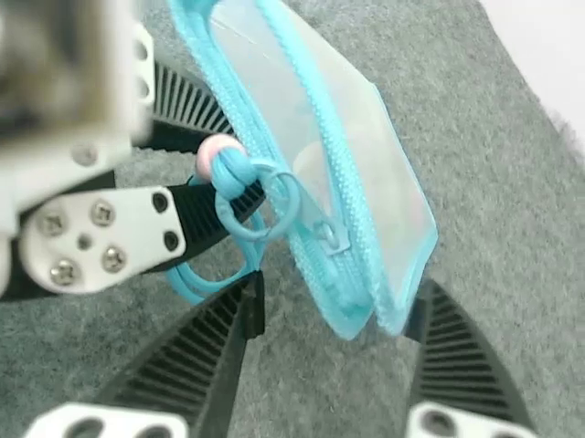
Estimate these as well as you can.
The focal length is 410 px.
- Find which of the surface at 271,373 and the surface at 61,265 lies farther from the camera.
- Between the surface at 271,373 and the surface at 61,265, the more distant from the lens is the surface at 271,373.
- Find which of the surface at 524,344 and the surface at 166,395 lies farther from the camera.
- Between the surface at 524,344 and the surface at 166,395, the more distant from the lens is the surface at 524,344.
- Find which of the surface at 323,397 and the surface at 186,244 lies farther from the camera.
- Between the surface at 323,397 and the surface at 186,244, the more distant from the lens is the surface at 323,397.
